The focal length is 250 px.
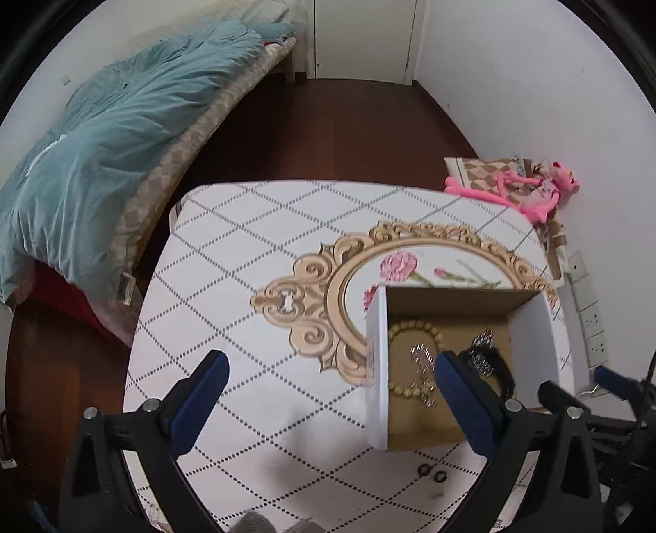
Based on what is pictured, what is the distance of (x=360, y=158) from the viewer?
109.6 cm

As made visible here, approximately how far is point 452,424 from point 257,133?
1.497 metres

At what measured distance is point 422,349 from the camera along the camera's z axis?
0.766 feet

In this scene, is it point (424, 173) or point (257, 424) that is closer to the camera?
point (257, 424)

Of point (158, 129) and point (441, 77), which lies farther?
point (441, 77)

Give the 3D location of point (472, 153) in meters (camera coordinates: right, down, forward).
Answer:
(0.778, -0.686, 1.092)

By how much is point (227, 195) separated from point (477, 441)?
38.1 centimetres

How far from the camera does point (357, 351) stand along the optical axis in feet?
0.773

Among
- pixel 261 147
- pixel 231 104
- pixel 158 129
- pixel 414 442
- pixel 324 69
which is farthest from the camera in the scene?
pixel 324 69

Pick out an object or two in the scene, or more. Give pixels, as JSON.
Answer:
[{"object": "bed", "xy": [103, 135]}]

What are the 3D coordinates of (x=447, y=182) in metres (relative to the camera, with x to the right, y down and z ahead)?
(0.364, -0.297, 0.674)

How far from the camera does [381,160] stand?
1097 millimetres

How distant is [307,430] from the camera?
0.199m

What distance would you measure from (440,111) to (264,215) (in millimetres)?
1726

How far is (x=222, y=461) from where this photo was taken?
0.177 meters

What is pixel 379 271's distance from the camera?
27.8 cm

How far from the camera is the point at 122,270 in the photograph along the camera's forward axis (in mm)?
319

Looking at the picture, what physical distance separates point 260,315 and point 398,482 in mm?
219
